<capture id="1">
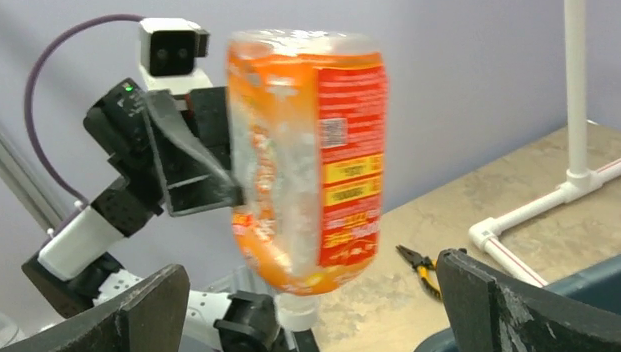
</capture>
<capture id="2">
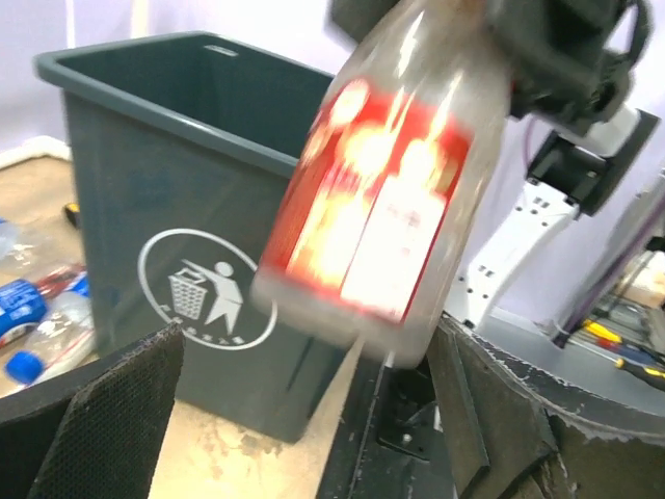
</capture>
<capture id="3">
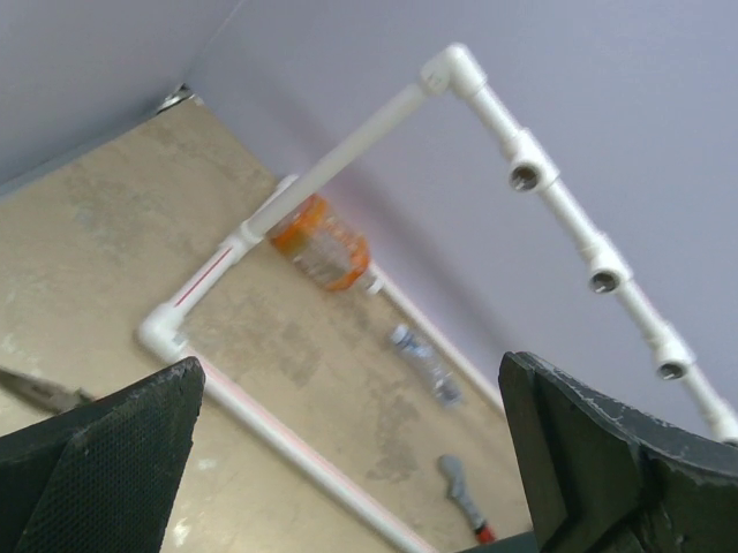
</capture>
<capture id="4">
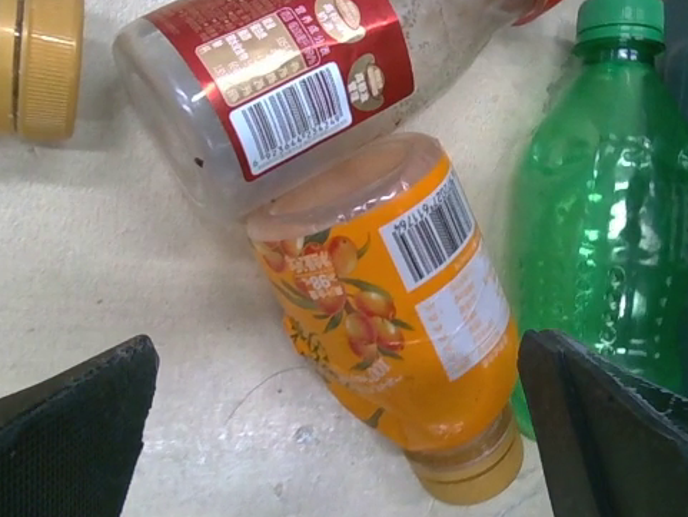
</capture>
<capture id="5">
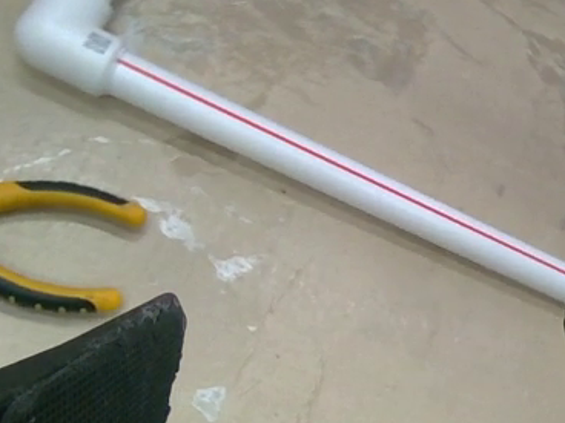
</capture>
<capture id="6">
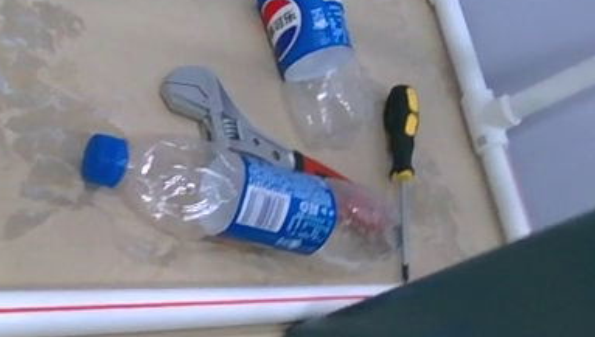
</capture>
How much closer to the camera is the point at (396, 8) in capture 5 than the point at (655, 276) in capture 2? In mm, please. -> 546 millimetres
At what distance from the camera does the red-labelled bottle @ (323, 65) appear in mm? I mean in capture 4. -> 153 millimetres
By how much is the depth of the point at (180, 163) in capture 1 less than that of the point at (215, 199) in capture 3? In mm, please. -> 406 millimetres
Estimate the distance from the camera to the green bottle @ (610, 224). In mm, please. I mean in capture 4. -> 201 millimetres
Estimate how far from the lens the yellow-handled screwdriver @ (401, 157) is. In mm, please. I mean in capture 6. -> 635 millimetres
